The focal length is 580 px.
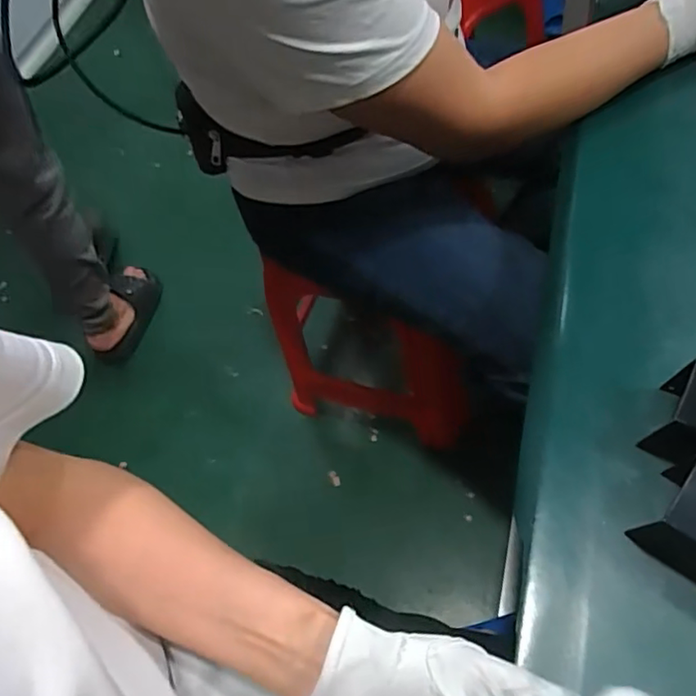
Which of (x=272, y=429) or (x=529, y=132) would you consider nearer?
(x=529, y=132)

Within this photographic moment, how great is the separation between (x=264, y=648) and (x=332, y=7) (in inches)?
17.01

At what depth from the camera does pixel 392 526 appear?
1.20m

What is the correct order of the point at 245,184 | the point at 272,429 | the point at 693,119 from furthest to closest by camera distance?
the point at 272,429 → the point at 245,184 → the point at 693,119

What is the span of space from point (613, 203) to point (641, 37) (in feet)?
0.65

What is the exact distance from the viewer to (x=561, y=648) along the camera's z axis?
0.35m

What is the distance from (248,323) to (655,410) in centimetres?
120.3

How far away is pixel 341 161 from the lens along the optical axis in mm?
702

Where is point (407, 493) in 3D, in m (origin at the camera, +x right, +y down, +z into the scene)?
(0.129, 0.313, 1.216)

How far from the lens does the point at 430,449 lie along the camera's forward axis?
1228 millimetres

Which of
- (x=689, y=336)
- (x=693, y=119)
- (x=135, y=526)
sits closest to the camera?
(x=135, y=526)

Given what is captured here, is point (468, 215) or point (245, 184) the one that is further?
point (245, 184)

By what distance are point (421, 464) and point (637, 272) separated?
813 millimetres

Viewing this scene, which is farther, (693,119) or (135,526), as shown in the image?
(693,119)

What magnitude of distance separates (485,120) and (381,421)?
79.9 cm

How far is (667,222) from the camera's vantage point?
1.639 ft

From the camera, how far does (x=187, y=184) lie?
1827 mm

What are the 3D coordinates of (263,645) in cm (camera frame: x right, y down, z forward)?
(-4.7, 16.7, 31.9)

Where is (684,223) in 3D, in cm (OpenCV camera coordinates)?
(29.7, -10.9, 49.6)

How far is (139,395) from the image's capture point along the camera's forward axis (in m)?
1.41

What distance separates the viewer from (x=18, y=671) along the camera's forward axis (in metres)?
0.21

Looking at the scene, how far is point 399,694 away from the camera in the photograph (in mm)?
283

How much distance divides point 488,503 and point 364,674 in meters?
0.90
